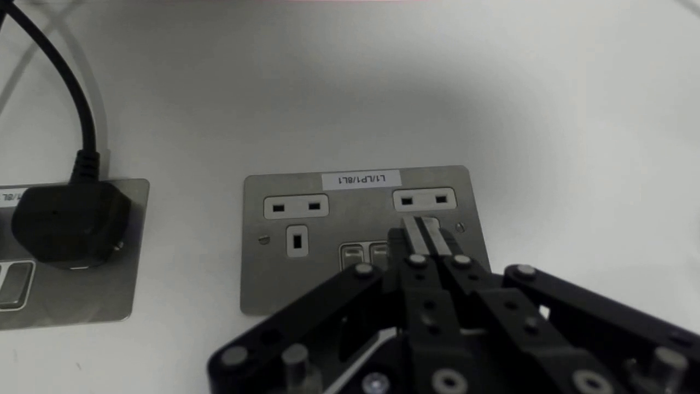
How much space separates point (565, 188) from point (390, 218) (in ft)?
0.39

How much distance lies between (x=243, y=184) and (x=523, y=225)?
0.18 m

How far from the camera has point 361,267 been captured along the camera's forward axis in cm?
12.1

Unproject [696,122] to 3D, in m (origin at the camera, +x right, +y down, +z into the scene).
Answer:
(0.252, -0.053, 0.268)

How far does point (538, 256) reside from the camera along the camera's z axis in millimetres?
227

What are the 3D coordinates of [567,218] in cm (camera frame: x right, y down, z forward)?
(14.1, 1.4, 23.7)

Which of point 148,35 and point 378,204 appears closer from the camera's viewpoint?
point 378,204

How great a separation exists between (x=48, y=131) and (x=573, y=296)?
307mm

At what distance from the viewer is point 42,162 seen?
9.47 inches

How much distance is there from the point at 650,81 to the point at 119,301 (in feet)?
1.28

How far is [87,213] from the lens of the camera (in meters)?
0.20

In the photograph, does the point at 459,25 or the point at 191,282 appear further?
the point at 459,25

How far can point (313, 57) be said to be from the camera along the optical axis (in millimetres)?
280

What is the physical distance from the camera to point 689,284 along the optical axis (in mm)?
223

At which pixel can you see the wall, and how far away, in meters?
[327, 109], 0.263 meters

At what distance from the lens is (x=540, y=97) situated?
0.27 m

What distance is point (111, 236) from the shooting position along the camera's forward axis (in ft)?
0.70
